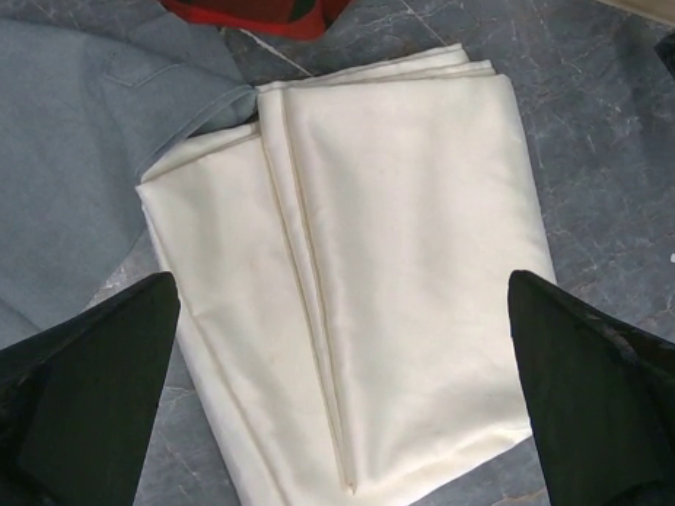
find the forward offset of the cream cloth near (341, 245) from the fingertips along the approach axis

approximately 10.8 cm

